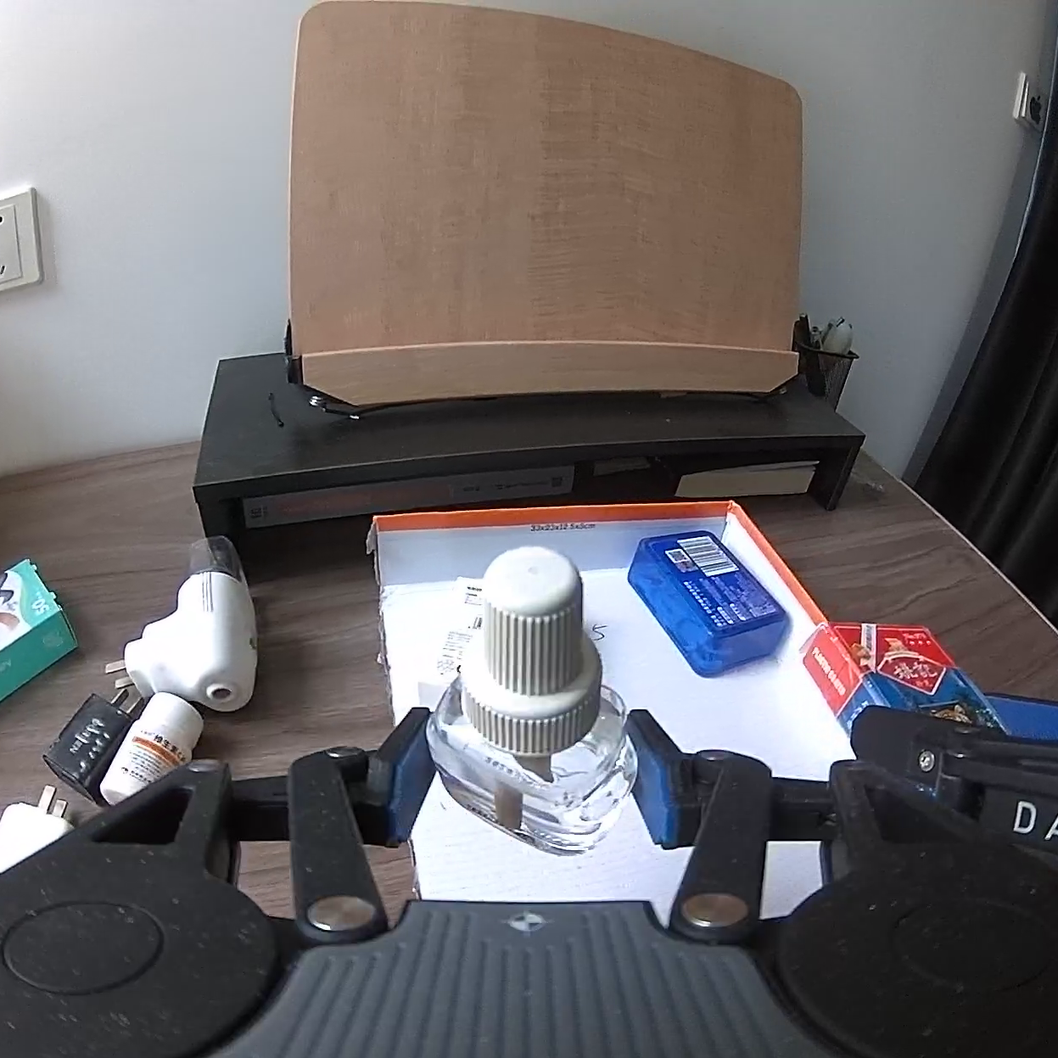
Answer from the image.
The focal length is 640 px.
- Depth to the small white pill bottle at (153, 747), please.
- Roughly 23.5 cm.
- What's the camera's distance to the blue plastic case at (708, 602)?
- It's about 34.3 cm away.
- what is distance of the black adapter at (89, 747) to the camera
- It's about 23.7 cm away.
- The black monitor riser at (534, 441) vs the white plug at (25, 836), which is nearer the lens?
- The white plug, by the look of it.
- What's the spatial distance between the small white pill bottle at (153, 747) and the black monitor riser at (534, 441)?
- Around 26.9 cm.
